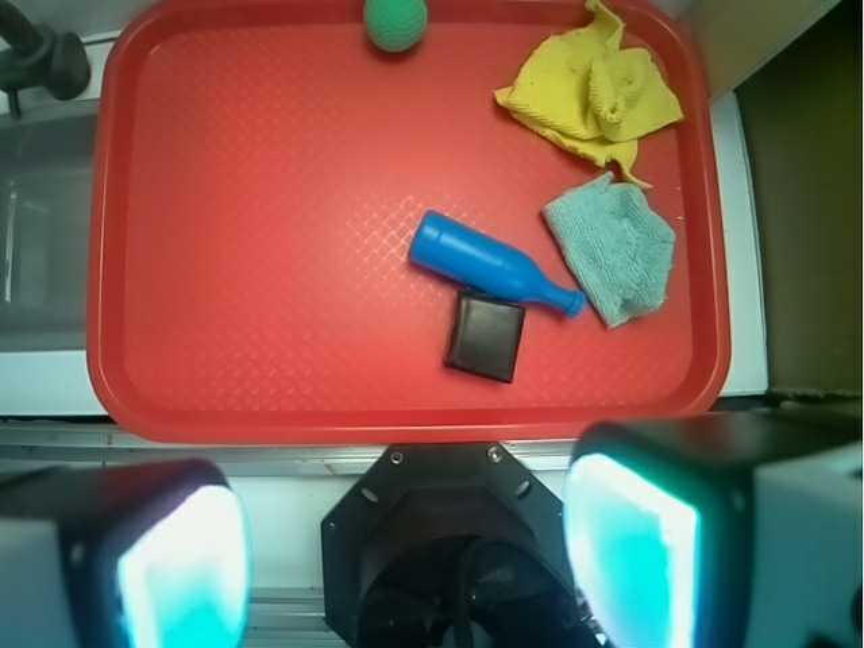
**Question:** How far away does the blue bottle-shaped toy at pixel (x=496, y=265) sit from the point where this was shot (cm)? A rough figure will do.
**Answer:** Depth: 27 cm.

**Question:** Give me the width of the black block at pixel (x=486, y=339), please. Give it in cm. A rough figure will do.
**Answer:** 4 cm or so.

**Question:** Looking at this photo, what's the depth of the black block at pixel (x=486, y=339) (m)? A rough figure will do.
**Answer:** Maybe 0.27 m.

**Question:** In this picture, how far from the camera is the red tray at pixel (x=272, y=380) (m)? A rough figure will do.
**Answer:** The camera is 0.28 m from the red tray at pixel (x=272, y=380).

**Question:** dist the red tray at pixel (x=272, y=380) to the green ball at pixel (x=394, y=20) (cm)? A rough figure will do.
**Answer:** 24 cm or so.

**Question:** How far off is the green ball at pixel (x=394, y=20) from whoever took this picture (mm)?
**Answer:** Estimated at 264 mm.

